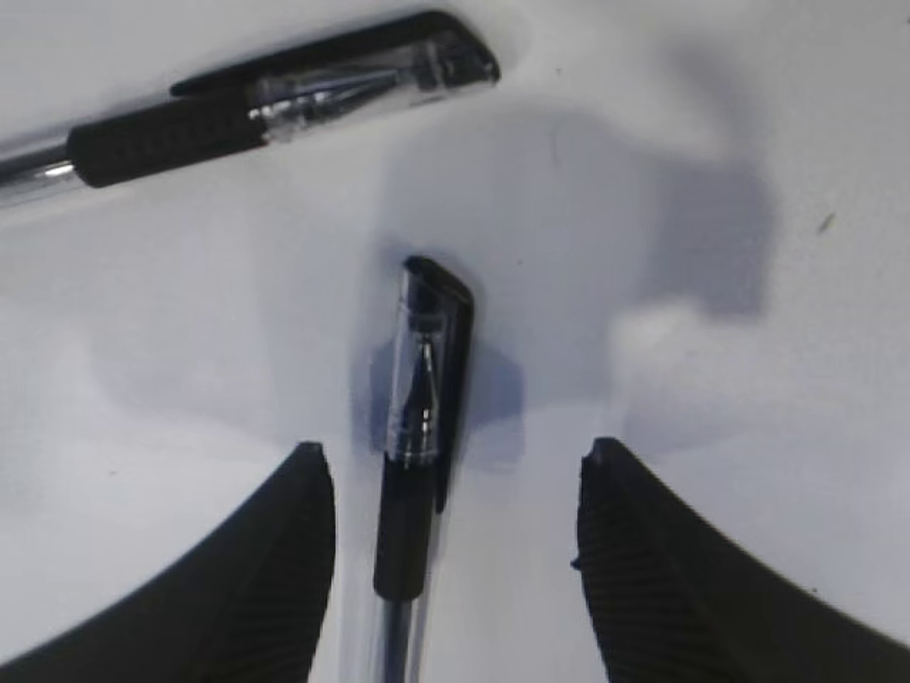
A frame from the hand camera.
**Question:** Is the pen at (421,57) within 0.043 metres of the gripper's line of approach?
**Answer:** Nope

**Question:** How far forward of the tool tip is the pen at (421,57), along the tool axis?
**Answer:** Roughly 0.014 metres

